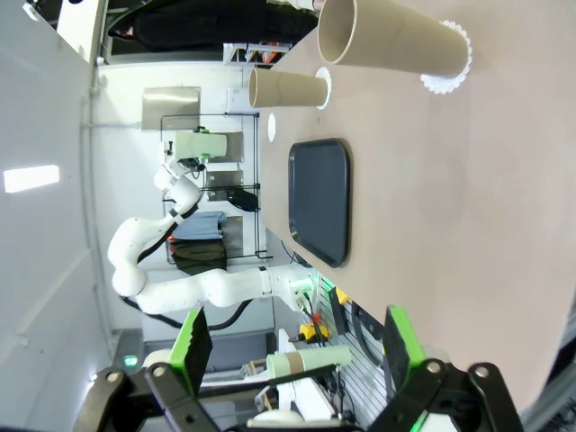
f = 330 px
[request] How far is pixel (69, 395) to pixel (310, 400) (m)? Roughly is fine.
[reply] It's about 3.1 m.
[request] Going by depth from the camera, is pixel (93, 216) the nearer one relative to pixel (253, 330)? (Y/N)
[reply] Y
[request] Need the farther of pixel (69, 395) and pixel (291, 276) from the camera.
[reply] Pixel (69, 395) is further.
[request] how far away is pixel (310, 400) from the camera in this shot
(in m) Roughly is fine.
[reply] 1.1 m or so.
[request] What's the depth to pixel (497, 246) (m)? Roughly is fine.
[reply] Its depth is about 0.3 m.
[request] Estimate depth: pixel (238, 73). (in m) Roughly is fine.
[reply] Its depth is about 4.2 m.
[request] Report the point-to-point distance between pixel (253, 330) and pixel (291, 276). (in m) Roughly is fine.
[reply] About 4.5 m, straight-line.
